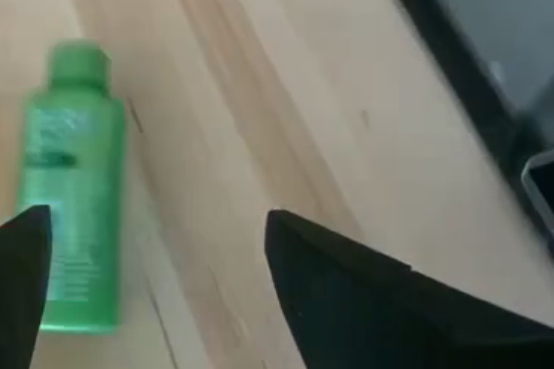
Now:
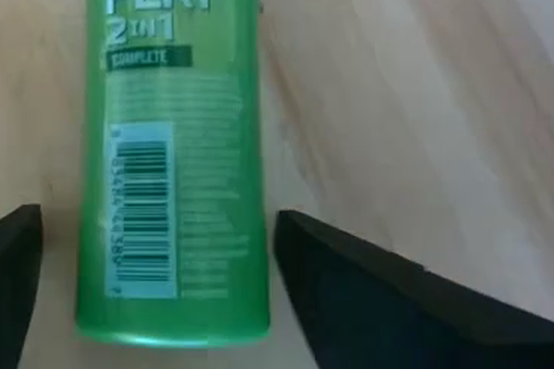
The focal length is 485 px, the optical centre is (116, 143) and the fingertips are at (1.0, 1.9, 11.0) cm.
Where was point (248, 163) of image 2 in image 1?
[107, 224]
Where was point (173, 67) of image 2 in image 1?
[68, 168]
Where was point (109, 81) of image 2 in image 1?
[30, 172]
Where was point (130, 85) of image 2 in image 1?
[42, 176]
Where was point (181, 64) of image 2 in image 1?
[73, 166]
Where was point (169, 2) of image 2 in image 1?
[70, 128]
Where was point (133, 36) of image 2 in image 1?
[48, 147]
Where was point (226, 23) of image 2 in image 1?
[102, 143]
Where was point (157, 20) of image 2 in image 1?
[62, 138]
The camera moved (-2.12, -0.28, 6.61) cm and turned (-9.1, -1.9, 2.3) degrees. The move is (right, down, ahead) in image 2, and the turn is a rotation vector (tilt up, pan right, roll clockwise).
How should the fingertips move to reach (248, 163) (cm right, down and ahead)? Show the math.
Match in image 1: (107, 224)
Lens distortion: small
Without the rotation = (107, 224) rotated by (9.1, 1.9, -2.3) degrees = (125, 146)
Parallax in x = 125 - 248 = -123 px
Pixels from centre = 125 - 116 = 9 px
Depth = (focal length × move right - pixels from centre × move ahead) / parallax = (485 × (-2.12) - 9 × 6.61) / (-123) = (-1028.2 - 59.49) / (-123) = -1087.69 / (-123) = 8.8 cm
Right of the camera = (x - centre x) × depth / focal length = (248 - 116) × 8.8 / 485 = 2.4 cm
Down from the camera = (y - centre y) × depth / focal length = (163 - 143) × 8.8 / 485 = 0.4 cm
Offset = (right, down, depth) - fingertips = (2.4, 0.4, 8.8) - (1.0, 1.9, 11.0) = (1.4, -1.5, -2.2) cm
Between the fingers? no
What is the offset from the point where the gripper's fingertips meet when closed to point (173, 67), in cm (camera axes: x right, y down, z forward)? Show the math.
Match in image 1: (68, 168)
Lens distortion: small
Without the rotation = (68, 168) rotated by (9.1, 1.9, -2.3) degrees = (84, 92)
Parallax in x = 84 - 173 = -89 px
Pixels from centre = 84 - 116 = -32 px
Depth = (focal length × move right - pixels from centre × move ahead) / parallax = (485 × (-2.12) - (-32) × 6.61) / (-89) = (-1028.2 - (-211.52)) / (-89) = -816.68 / (-89) = 9.2 cm
Right of the camera = (x - centre x) × depth / focal length = (173 - 116) × 9.2 / 485 = 1.1 cm
Down from the camera = (y - centre y) × depth / focal length = (67 - 143) × 9.2 / 485 = -1.4 cm
Offset = (right, down, depth) - fingertips = (1.1, -1.4, 9.2) - (1.0, 1.9, 11.0) = (0.1, -3.3, -1.8) cm
Between the fingers? no
